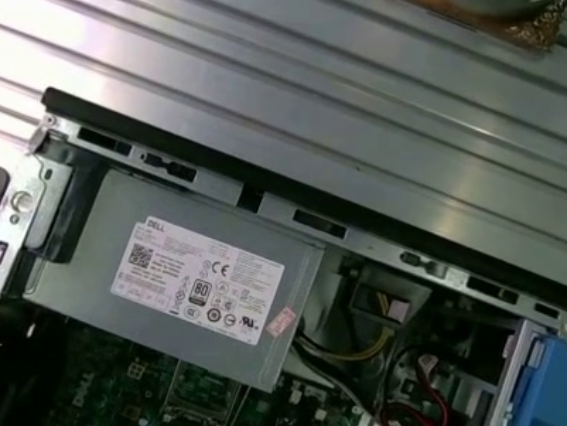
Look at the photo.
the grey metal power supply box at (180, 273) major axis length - 4.6 inches
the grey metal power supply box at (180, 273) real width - 3.0 inches
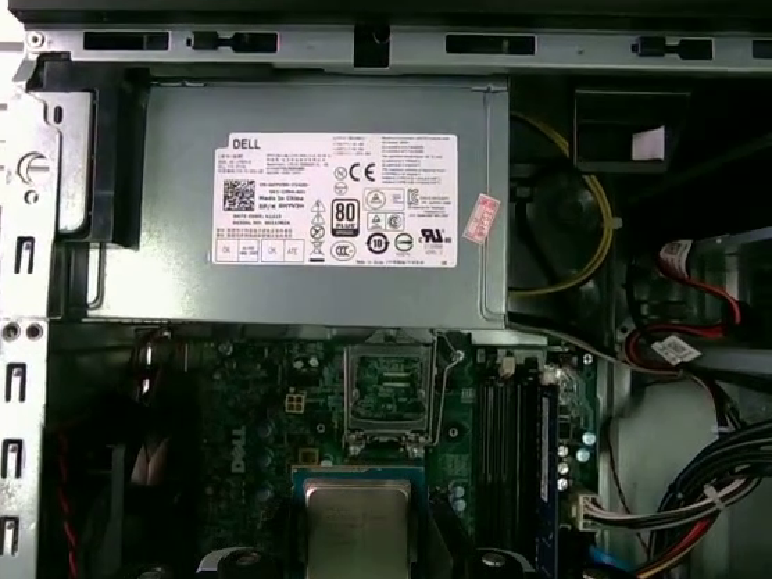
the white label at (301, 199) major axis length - 3.1 inches
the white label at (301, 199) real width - 1.6 inches
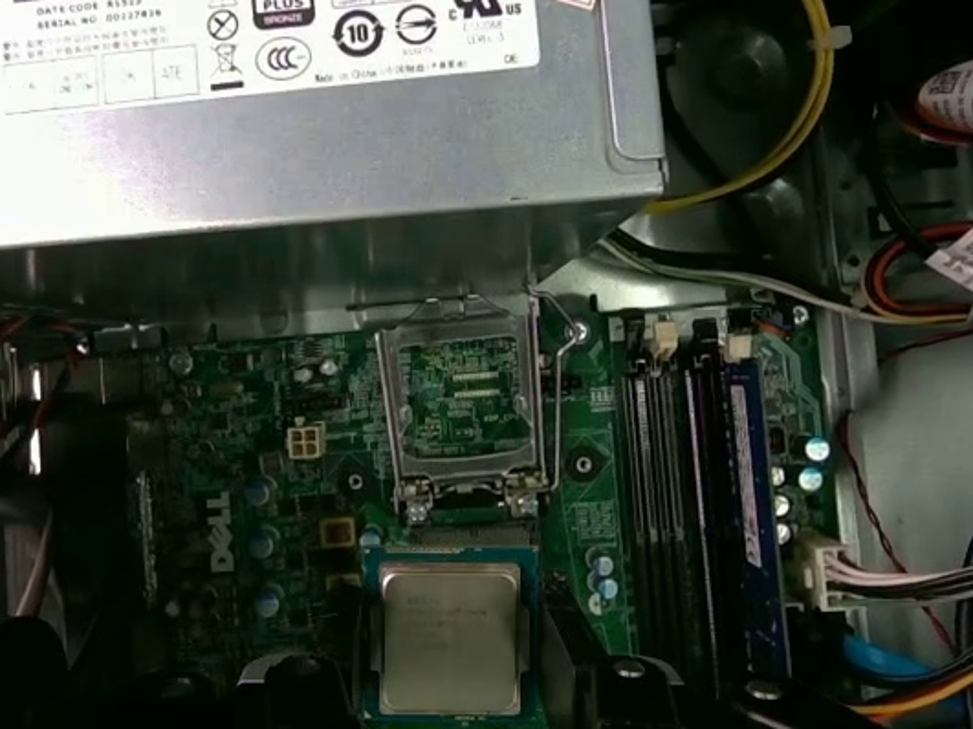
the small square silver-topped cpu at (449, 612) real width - 1.1 inches
